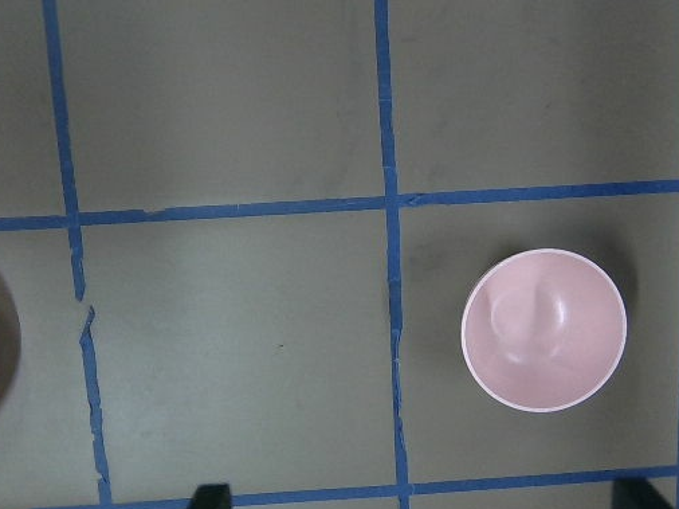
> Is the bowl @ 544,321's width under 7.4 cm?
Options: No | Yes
No
